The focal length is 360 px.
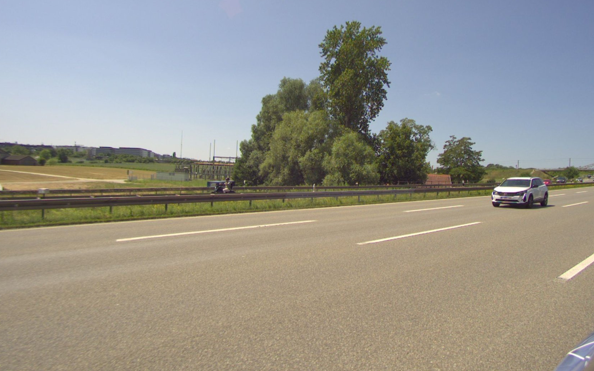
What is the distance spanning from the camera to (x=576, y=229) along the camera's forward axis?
34.7 feet

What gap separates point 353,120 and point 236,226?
52.1 metres

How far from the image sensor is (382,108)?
2385 inches

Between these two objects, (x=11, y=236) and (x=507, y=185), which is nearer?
(x=11, y=236)

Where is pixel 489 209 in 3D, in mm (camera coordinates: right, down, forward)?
(9182, 1106, 17016)

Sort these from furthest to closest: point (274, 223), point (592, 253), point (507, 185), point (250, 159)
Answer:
point (250, 159)
point (507, 185)
point (274, 223)
point (592, 253)

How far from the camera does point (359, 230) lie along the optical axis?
10.1 m

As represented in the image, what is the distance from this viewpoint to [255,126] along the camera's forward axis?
7229 cm

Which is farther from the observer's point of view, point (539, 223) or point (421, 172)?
point (421, 172)

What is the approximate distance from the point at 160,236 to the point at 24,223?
5.09m

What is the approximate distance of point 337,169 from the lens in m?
49.5

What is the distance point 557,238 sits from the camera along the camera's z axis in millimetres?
9023

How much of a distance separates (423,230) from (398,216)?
347cm

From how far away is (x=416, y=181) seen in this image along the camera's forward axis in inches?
2515

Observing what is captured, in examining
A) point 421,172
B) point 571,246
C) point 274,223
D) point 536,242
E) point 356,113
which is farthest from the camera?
point 421,172

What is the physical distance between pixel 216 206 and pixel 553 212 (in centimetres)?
1505

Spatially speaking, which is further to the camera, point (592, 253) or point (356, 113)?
point (356, 113)

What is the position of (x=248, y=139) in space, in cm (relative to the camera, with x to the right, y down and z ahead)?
(-1013, -929, 7412)

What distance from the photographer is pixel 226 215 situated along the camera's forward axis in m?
14.1

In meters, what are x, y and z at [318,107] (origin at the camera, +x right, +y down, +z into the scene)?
(4.21, -14.81, 69.52)

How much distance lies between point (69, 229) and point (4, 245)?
231 cm

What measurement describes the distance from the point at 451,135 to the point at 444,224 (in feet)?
242

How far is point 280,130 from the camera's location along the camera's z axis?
184ft
